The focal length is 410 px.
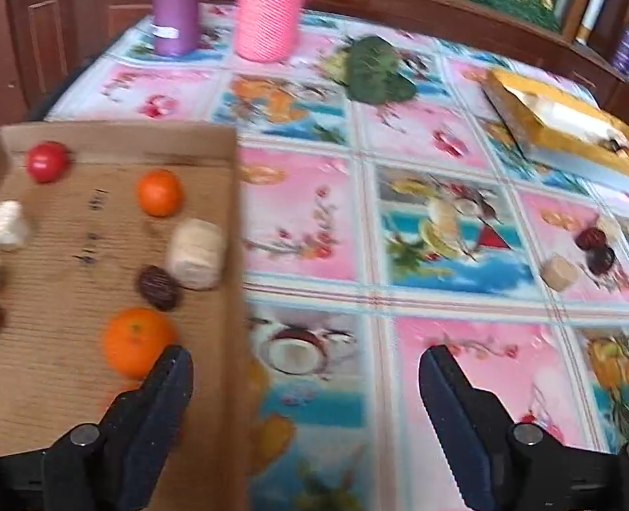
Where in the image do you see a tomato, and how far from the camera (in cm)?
(47, 162), 25.2 cm

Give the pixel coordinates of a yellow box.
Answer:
(576, 134)

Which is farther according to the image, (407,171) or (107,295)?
(407,171)

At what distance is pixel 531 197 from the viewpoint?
357 mm

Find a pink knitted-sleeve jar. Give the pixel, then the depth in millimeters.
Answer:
[271,1], 391 millimeters

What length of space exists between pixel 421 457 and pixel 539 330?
13.2 centimetres

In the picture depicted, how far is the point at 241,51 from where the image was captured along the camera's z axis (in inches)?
17.63

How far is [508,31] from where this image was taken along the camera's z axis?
1.16m

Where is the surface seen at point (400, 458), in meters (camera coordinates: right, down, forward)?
(0.043, 0.102, 0.185)

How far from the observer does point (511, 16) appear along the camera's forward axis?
1.16 metres

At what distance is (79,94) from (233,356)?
0.34m

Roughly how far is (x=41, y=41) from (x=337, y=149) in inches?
54.14

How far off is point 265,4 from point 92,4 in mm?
1125

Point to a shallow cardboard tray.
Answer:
(203,381)

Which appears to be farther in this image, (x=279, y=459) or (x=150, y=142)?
(x=150, y=142)

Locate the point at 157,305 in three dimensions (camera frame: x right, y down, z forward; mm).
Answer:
(-85, 27, 210)

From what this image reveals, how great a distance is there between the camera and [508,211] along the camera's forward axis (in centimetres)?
33.5

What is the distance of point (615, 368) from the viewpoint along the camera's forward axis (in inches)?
9.42

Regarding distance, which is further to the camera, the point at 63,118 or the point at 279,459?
the point at 63,118

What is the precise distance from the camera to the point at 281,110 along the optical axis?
1.253 feet

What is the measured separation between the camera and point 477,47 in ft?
4.01
